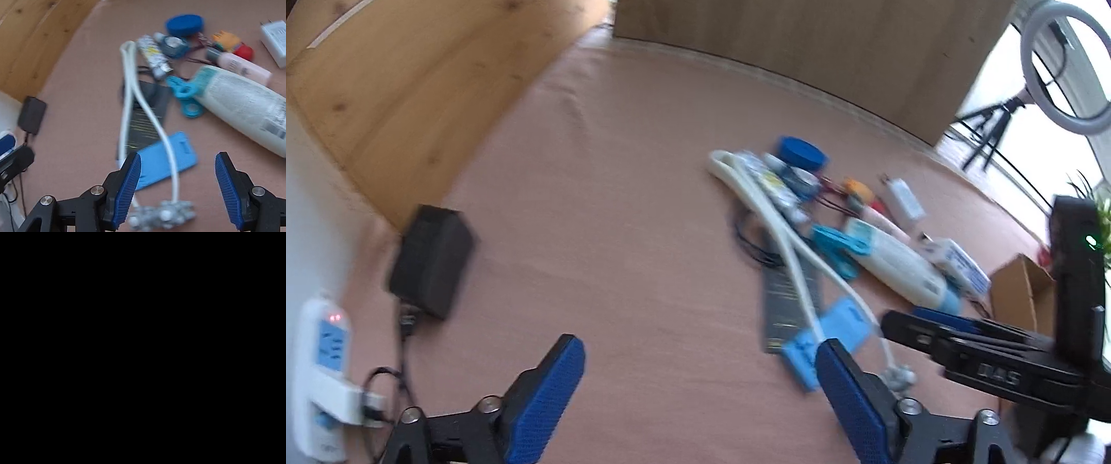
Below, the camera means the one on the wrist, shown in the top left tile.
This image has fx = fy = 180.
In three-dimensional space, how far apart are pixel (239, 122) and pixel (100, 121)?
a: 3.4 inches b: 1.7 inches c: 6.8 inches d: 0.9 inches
c
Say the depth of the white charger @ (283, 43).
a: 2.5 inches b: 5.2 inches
b
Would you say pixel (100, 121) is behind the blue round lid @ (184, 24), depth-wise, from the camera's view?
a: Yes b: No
a
